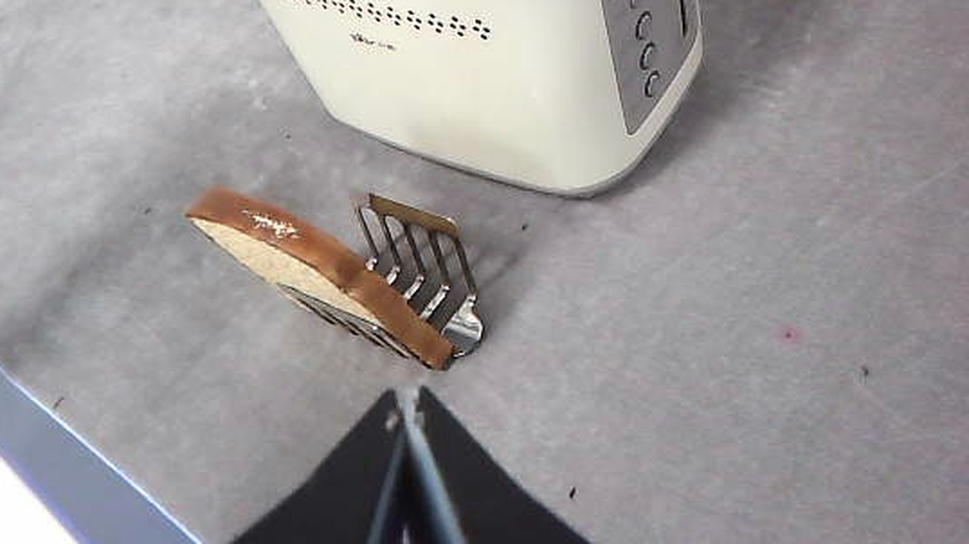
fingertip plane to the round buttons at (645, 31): 315 millimetres
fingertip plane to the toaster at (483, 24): 284 millimetres
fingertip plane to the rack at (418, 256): 356 millimetres
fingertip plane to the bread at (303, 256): 224 millimetres
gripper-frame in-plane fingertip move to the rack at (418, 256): right 7 millimetres; down 109 millimetres
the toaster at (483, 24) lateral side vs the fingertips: right
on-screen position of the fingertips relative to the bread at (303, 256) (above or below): below
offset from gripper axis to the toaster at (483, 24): right 35 millimetres; up 35 millimetres
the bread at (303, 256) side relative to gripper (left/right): left
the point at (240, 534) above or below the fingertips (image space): below
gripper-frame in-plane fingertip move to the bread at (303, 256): left 45 millimetres; down 57 millimetres
